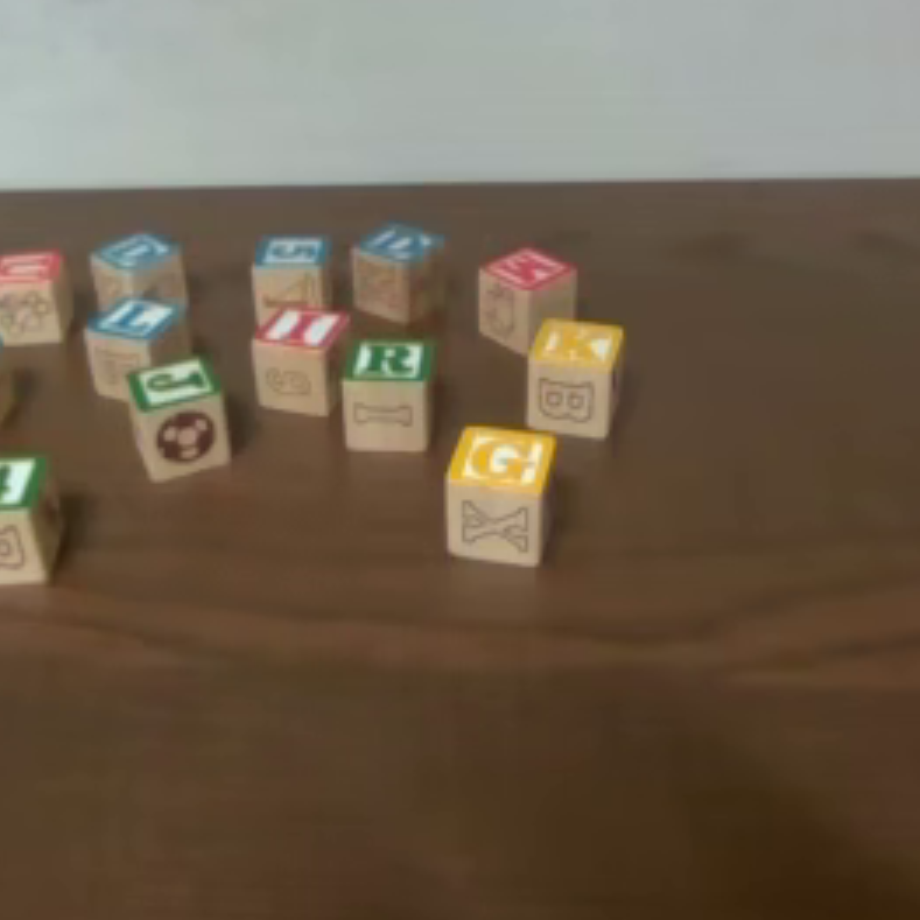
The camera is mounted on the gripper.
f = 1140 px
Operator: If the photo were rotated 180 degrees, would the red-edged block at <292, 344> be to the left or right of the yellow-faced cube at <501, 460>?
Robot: Right
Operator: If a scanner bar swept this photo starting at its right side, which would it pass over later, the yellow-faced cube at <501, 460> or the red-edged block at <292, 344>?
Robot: The red-edged block
